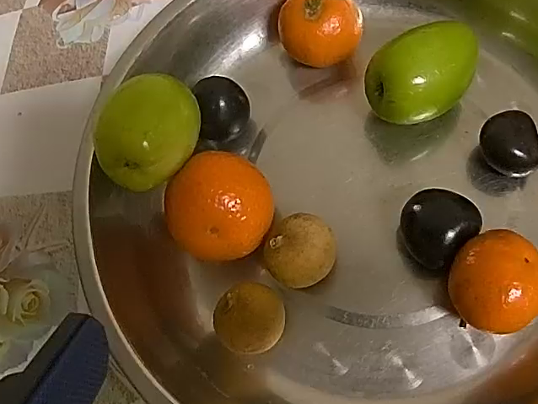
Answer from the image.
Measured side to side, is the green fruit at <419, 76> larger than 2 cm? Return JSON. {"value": true}
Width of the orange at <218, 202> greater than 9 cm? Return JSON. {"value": false}
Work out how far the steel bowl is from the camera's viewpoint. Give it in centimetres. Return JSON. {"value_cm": 17.6}
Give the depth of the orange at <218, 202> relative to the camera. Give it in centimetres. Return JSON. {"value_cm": 17.6}
